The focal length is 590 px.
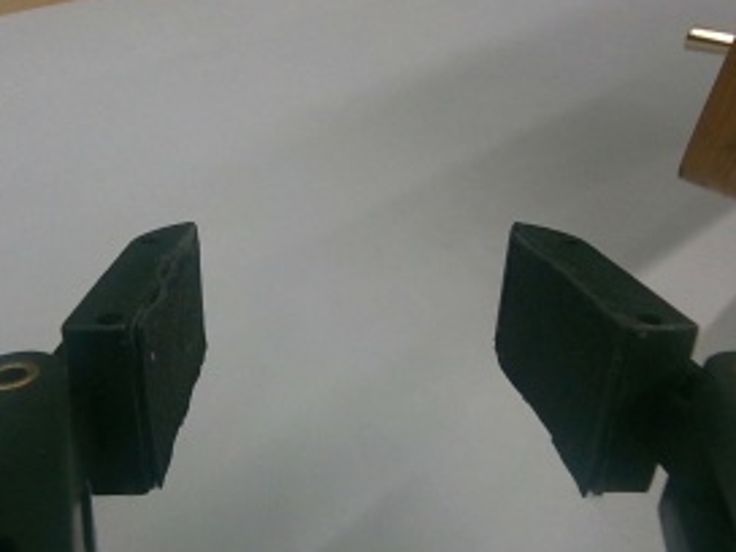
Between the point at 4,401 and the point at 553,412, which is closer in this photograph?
the point at 4,401

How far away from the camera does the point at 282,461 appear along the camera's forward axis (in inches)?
6.07

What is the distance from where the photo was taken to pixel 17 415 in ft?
0.210

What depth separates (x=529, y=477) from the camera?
162 millimetres

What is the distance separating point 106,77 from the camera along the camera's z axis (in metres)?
0.284

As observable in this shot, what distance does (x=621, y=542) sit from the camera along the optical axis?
15.3 cm

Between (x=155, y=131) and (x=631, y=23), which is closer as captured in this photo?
(x=155, y=131)

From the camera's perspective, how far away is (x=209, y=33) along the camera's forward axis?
332 mm

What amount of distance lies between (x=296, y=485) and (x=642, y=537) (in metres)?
0.090

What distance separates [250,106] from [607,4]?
0.299 meters

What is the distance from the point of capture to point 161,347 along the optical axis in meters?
0.081

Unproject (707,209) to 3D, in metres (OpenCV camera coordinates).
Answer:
(0.146, -0.028, 0.268)

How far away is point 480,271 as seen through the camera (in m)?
0.219

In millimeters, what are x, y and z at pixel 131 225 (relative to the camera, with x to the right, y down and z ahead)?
(-87, -18, 210)

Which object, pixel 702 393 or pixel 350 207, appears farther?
pixel 350 207

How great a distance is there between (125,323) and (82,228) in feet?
0.503

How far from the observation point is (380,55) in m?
0.337

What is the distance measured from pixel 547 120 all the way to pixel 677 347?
0.250m

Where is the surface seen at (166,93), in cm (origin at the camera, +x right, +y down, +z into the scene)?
(-9.8, -8.9, 28.0)

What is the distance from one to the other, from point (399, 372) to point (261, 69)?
0.657 ft

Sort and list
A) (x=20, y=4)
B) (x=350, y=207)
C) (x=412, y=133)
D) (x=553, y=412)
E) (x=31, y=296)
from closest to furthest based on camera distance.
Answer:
(x=553, y=412), (x=31, y=296), (x=350, y=207), (x=412, y=133), (x=20, y=4)

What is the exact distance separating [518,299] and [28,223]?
0.181 meters

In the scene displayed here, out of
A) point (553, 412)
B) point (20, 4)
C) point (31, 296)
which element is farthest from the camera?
point (20, 4)
